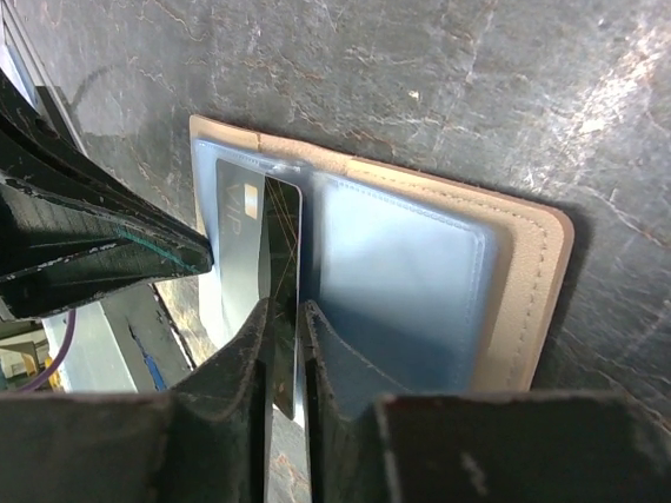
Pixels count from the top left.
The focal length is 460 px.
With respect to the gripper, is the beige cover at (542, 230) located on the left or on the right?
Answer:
right
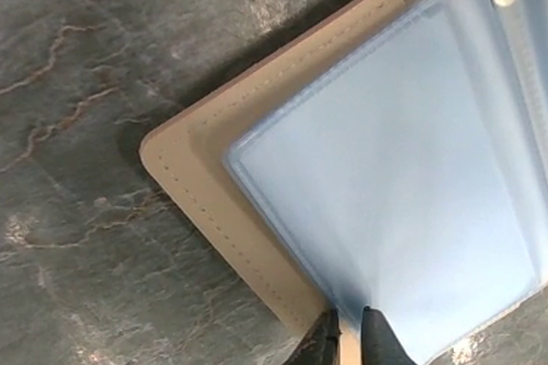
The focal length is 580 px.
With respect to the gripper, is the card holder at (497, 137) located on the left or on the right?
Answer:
right
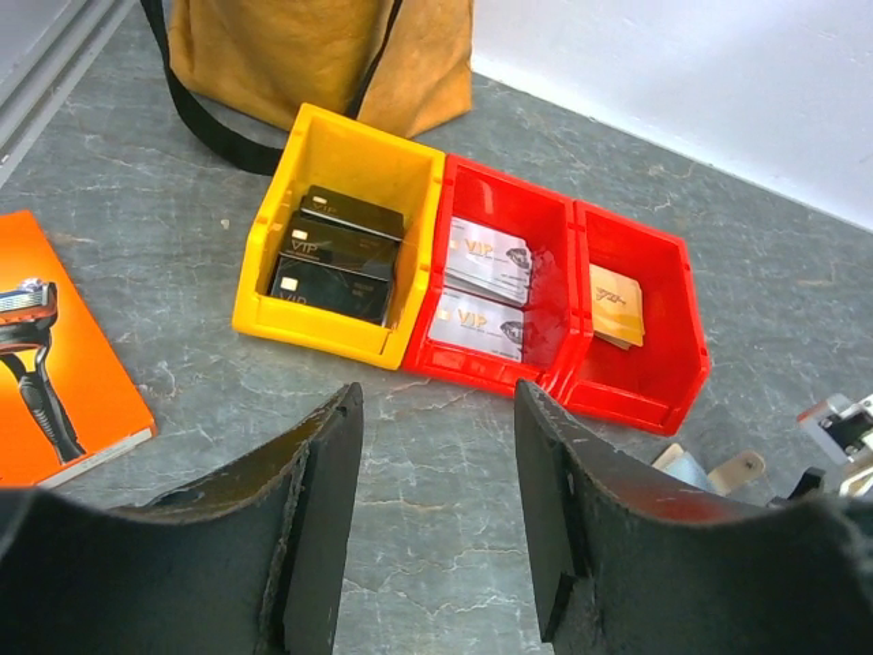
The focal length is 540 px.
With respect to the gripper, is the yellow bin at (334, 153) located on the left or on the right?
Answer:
left
